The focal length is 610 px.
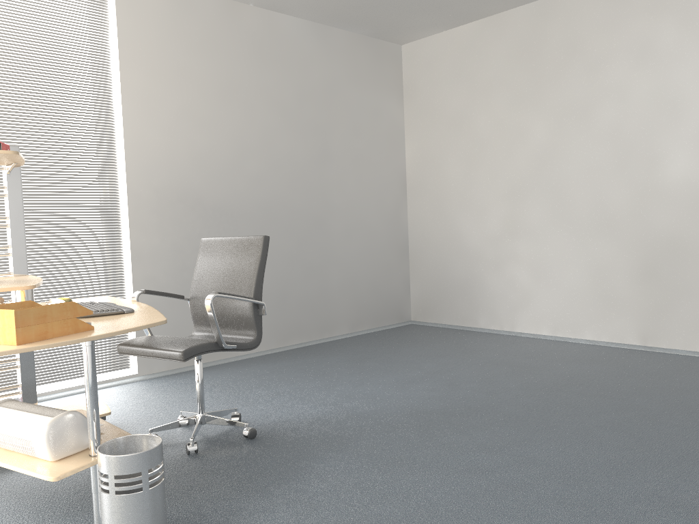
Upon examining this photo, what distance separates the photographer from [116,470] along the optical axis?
1.94 m

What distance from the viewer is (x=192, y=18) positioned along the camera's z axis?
4770mm

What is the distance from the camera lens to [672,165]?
4.61 metres

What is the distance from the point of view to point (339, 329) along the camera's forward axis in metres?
5.89

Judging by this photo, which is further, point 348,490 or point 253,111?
point 253,111

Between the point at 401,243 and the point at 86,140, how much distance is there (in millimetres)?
3336

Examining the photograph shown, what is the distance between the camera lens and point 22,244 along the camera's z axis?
10.4 feet

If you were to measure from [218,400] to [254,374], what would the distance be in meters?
0.68

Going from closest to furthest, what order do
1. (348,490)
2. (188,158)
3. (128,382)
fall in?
(348,490)
(128,382)
(188,158)

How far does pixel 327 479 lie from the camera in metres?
2.58

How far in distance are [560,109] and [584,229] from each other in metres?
1.06

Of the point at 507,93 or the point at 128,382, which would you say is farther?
the point at 507,93

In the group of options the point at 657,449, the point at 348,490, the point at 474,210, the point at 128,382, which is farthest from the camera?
the point at 474,210

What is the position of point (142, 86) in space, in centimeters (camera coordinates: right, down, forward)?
(-154, -130, 449)

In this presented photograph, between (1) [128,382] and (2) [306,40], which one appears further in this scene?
(2) [306,40]

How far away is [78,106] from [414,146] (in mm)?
3389

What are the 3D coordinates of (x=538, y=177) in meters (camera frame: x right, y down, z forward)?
(1.69, -0.75, 5.41)

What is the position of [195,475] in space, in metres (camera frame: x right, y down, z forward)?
(-0.68, 0.95, 2.69)

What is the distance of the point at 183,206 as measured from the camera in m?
4.74

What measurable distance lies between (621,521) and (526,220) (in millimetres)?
3700

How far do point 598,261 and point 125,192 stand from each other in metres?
3.82

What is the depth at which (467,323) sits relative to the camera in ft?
19.9

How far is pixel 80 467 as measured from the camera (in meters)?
2.09
